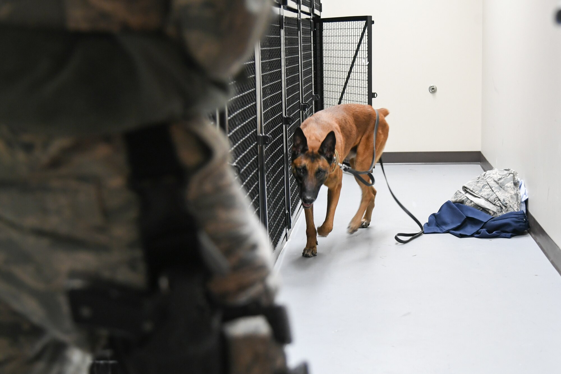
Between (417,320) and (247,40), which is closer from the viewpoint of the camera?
(247,40)

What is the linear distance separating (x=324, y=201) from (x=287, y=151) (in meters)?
1.20

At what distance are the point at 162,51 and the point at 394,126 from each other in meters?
6.28

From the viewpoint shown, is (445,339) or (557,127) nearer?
(445,339)

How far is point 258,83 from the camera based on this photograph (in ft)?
9.21

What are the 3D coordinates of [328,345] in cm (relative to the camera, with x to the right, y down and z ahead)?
(22, 72, 245)

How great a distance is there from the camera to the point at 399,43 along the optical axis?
21.7 feet

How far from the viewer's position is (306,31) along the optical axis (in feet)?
16.7

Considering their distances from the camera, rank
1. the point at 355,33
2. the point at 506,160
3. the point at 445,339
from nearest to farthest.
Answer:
1. the point at 445,339
2. the point at 506,160
3. the point at 355,33

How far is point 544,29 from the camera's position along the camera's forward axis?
3594 mm

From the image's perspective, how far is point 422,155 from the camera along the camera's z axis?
6.82 metres

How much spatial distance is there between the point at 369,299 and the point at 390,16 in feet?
15.1

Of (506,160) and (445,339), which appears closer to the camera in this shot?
(445,339)

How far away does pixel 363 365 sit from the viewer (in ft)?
7.45

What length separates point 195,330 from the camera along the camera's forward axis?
0.83 meters

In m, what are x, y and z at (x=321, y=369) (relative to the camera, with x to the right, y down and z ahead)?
(0.17, 0.77, 2.26)

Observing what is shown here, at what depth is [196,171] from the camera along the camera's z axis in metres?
0.83

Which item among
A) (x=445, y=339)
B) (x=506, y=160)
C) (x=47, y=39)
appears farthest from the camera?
(x=506, y=160)

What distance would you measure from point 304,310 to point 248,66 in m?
1.29

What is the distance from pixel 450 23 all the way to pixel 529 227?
3436mm

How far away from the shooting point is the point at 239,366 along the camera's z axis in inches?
35.2

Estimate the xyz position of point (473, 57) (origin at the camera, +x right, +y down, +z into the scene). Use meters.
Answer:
(2.33, -1.56, 6.52)

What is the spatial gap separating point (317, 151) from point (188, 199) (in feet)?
9.11
